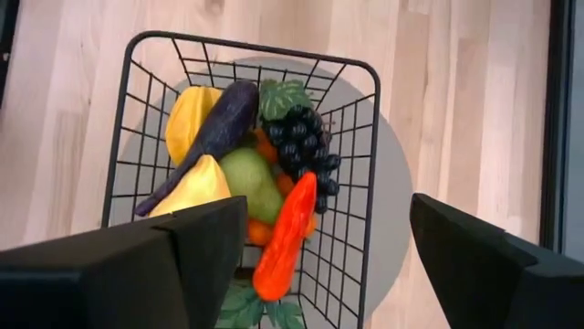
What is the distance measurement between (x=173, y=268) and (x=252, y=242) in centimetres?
31.0

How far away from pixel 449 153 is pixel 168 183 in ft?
1.23

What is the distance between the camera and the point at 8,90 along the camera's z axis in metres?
0.35

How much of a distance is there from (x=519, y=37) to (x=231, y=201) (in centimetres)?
55.3

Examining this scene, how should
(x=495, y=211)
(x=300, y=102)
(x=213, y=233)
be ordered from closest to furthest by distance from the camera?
1. (x=213, y=233)
2. (x=300, y=102)
3. (x=495, y=211)

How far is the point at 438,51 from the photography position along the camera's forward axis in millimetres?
431

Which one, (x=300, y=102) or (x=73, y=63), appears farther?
(x=73, y=63)

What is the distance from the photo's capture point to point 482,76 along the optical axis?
438 mm

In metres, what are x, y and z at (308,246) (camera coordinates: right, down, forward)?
(0.024, 0.107, 0.387)

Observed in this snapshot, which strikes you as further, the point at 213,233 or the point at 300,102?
the point at 300,102

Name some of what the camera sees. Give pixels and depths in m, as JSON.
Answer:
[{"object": "purple eggplant", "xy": [214, 137], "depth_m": 0.289}, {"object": "orange carrot", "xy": [285, 238], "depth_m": 0.295}, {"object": "yellow pear", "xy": [197, 183], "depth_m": 0.232}, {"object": "green pear", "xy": [246, 178], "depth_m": 0.294}]

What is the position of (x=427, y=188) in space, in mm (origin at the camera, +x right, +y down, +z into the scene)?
(194, 34, 414)

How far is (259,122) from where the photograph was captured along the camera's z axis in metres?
0.32

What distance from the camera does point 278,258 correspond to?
30.1 cm

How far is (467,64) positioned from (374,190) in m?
0.24

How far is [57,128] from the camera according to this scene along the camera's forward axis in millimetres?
359

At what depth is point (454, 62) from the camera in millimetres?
434

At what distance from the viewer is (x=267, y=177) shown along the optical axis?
0.31 m
